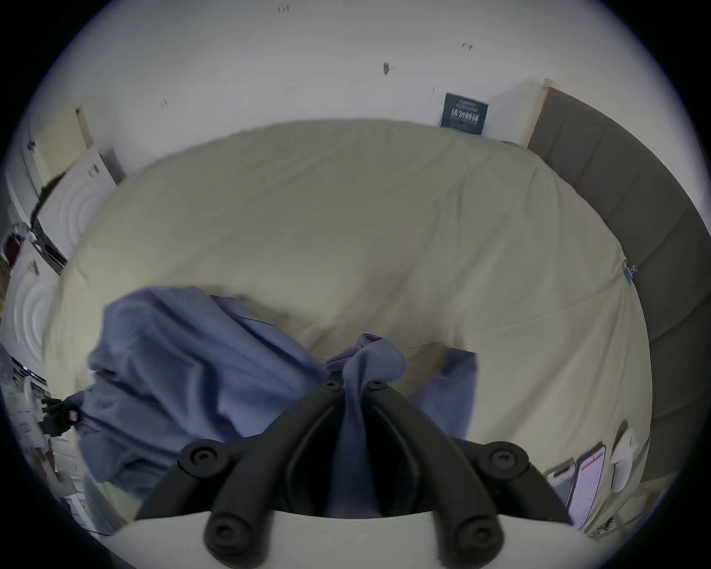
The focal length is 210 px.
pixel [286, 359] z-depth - 15.7 cm.
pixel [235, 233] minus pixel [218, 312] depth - 10.1 cm.
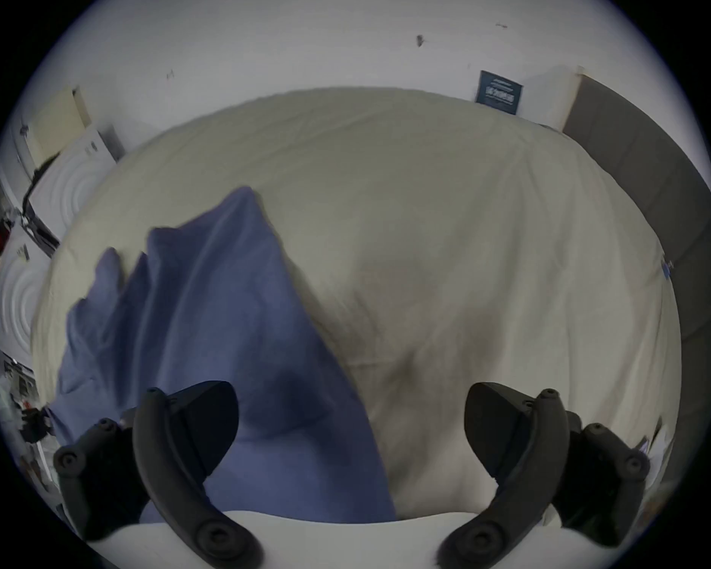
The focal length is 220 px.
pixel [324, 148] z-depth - 24.6 cm.
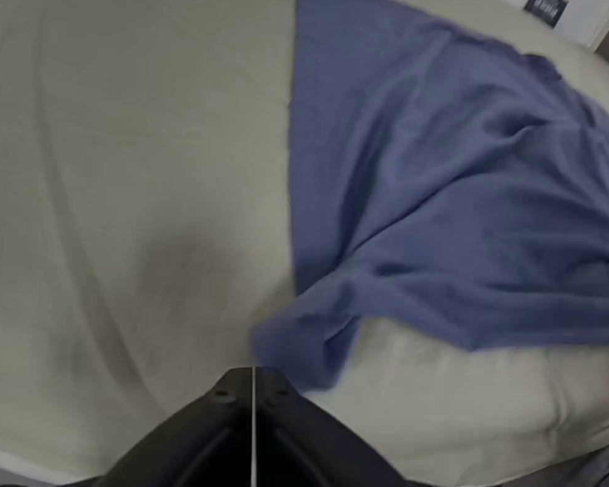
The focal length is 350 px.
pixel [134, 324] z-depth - 15.8 cm.
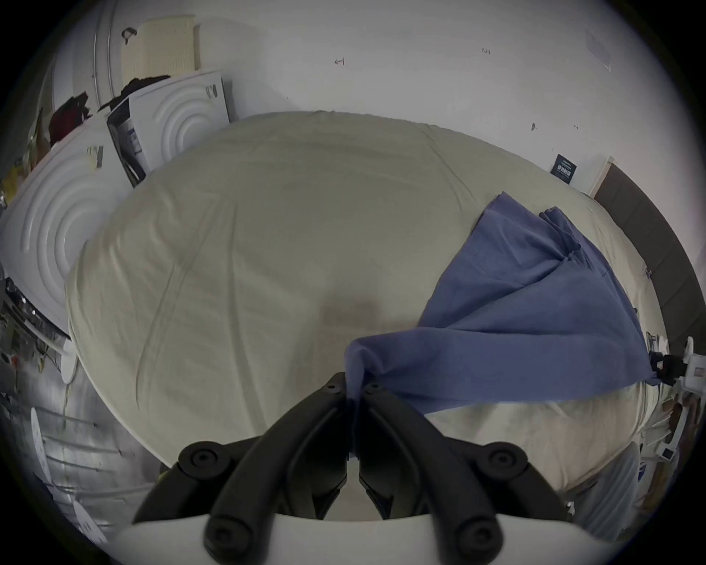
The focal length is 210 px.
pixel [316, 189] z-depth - 29.3 cm.
